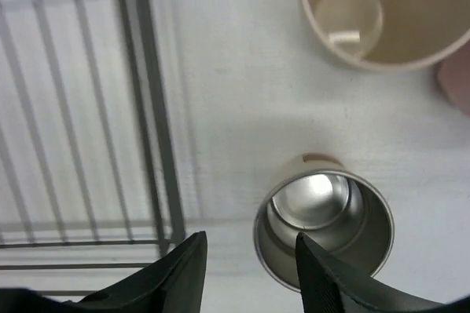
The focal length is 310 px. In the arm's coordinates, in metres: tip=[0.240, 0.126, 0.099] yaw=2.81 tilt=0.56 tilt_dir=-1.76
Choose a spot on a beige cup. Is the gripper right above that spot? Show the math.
Beige cup: pixel (374, 34)
Going straight down, the gripper lands at: (262, 174)
Gap right in the picture ≈ 0.076 m
Gap up in the picture ≈ 0.100 m
Picture right, in the arm's axes = (cos(yaw), sin(yaw)) = (cos(2.81), sin(2.81)) = (-0.946, 0.326)
Picture up, in the arm's axes = (-sin(yaw), cos(yaw)) = (-0.326, -0.946)
Move = gap right × picture right + gap up × picture up = 0.076 × (-0.946, 0.326) + 0.100 × (-0.326, -0.946) = (-0.104, -0.070) m
Goal = tip + move = (0.240, 0.126) + (-0.104, -0.070) = (0.136, 0.056) m
Length of the move = √((-0.104)² + (-0.070)²) = 0.125 m
Lined up (within 0.02 m)? 0.125 ≥ 0.02, so no
